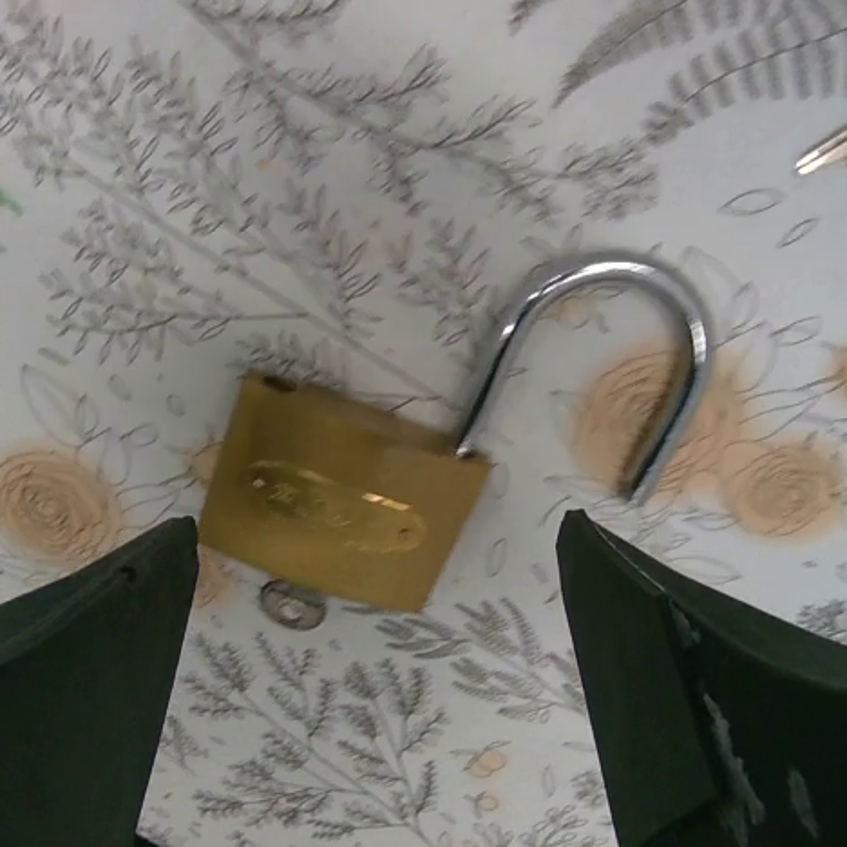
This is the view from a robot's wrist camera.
Query: Do you need to move left to be aligned with the steel shackle? Answer yes or no.
Result: no
Query: What is the current distance between the fingertips and the brass padlock? Roughly is fine. Answer in a sentence.
Result: The Euclidean distance from the gripper fingertips to the brass padlock is 3 cm.
Query: How far must the end effector move forward until its tips are level with the steel shackle? Roughly is fine. Answer in a sentence.
Result: Measured along the approach axis, the fingertips are short of the steel shackle by 6 cm.
